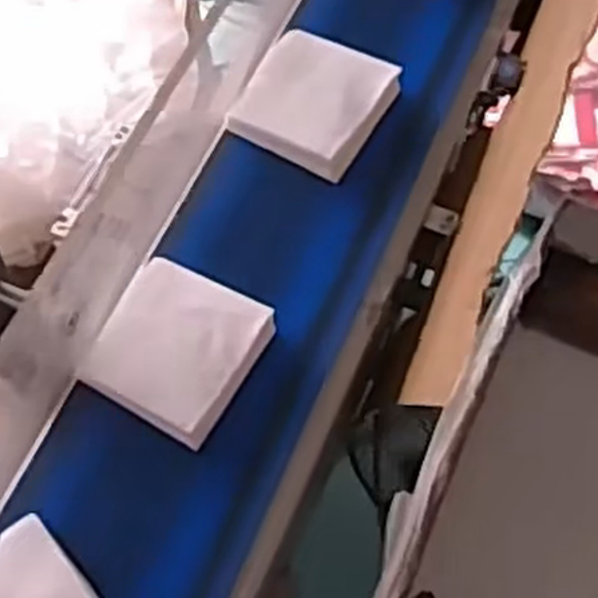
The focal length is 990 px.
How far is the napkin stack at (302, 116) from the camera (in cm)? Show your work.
Endpoints: (254, 71), (374, 131)
Actual span ~ 9.6 cm
Apparent span = sqrt((374 - 254)**2 + (131 - 71)**2) = 134 px
Distance = focal length * actual span / apparent span = 990 * 9.6 / 134 = 70.9 cm
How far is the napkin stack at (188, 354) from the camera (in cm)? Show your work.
Endpoints: (218, 284), (136, 417)
Actual span ~ 9.9 cm
Apparent span = sqrt((218 - 136)**2 + (417 - 284)**2) = 156 px
Distance = focal length * actual span / apparent span = 990 * 9.9 / 156 = 62.8 cm
